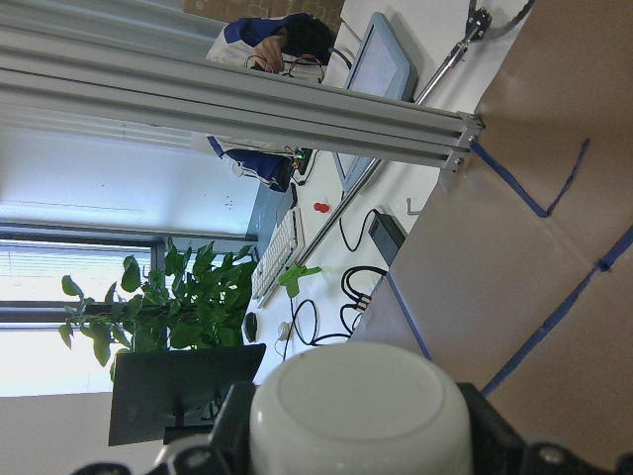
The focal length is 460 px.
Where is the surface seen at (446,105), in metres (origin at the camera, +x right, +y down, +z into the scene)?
(0.200, -0.206, 0.719)

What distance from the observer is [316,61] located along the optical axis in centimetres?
127.8

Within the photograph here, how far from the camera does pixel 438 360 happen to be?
58.4 centimetres

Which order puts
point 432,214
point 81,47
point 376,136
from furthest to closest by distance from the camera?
point 432,214 → point 376,136 → point 81,47

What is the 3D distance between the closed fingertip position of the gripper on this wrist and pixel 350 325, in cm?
72.8

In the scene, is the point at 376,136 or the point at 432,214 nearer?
the point at 376,136

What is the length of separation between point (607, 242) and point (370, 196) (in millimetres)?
554

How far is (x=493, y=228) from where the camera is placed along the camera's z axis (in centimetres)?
51.2

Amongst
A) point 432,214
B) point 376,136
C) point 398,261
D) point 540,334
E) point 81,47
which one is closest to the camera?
point 81,47

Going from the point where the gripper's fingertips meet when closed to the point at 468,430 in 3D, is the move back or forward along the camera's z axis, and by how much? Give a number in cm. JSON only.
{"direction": "back", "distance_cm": 4.5}

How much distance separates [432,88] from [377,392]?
0.66 m

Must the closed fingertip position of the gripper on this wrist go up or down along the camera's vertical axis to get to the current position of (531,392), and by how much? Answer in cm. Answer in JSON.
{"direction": "down", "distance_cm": 9.5}

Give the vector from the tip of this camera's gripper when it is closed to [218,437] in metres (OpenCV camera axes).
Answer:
(-0.038, -0.006, -0.042)

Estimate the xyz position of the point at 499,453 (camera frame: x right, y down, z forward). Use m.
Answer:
(0.045, 0.054, 0.115)

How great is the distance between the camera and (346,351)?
13.6cm

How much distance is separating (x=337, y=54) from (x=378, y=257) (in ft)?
1.75

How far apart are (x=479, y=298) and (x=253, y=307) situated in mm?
1197

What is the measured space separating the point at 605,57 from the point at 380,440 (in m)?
0.43

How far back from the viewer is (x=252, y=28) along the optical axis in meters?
1.41

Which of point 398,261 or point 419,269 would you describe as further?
point 398,261

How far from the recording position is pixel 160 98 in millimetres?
410

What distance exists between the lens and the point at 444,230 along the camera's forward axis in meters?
0.59

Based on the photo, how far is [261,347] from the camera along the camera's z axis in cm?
103.4

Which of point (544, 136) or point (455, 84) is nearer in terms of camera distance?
point (544, 136)

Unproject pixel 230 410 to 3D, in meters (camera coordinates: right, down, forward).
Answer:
(-0.025, 0.050, 0.132)

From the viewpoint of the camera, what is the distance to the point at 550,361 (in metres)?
0.43

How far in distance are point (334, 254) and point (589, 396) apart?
2.266 feet
